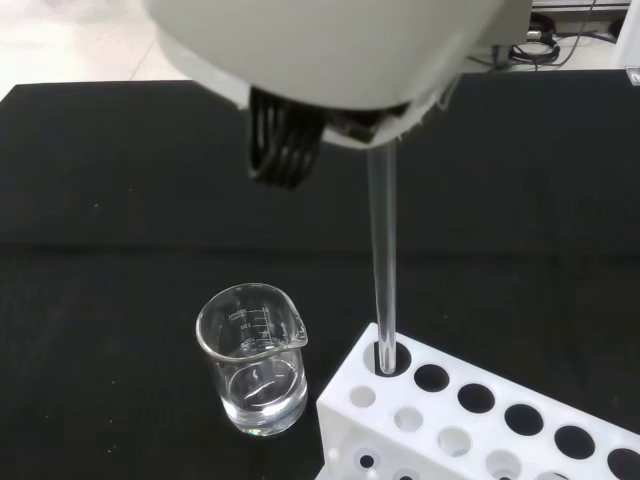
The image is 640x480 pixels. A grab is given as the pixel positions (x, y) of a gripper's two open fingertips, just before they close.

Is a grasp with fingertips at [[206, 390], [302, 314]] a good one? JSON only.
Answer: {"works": true}

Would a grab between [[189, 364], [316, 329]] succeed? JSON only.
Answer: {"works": true}

